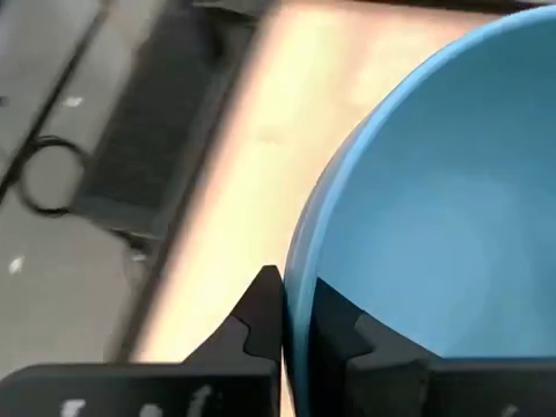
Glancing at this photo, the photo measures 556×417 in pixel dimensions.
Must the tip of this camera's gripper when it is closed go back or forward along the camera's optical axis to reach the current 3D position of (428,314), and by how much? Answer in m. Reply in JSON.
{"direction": "forward", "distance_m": 0.030}

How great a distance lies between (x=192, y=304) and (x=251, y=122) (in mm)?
213

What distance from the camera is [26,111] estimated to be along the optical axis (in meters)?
1.430

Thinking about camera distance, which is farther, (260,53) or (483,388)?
(260,53)

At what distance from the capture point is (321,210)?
8.4 centimetres

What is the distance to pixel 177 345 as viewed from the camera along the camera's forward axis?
0.350 meters

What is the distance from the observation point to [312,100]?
0.439m

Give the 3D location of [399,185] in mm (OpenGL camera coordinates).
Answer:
(40, 7, -129)

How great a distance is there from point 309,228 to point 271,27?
46.3 centimetres

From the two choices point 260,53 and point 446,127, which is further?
point 260,53

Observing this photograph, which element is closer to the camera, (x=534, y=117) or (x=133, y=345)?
(x=534, y=117)

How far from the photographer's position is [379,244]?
0.130 meters

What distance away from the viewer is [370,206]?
125 mm

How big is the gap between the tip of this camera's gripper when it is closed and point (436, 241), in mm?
64

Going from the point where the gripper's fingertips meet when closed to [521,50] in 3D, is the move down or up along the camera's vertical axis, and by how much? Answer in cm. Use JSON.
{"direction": "up", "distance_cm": 6.6}

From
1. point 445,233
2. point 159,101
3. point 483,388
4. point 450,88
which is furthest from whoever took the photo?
point 159,101

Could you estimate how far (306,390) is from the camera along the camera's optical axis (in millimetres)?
78

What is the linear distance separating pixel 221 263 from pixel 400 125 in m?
0.287

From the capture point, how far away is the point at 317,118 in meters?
0.429

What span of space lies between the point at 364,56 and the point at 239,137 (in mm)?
179

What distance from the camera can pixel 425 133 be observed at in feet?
0.411

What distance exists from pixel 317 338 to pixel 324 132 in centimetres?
36.9

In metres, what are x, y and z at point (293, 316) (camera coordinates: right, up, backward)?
(0.003, -0.023, -0.082)

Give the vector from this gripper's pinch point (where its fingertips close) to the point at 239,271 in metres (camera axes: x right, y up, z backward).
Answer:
(-0.040, -0.043, -0.263)

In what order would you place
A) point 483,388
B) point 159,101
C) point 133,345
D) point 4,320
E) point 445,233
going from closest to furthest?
point 483,388 → point 445,233 → point 133,345 → point 159,101 → point 4,320

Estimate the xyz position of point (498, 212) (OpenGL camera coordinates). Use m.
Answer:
(0.082, -0.002, -0.147)

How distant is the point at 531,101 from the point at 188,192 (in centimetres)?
32.5
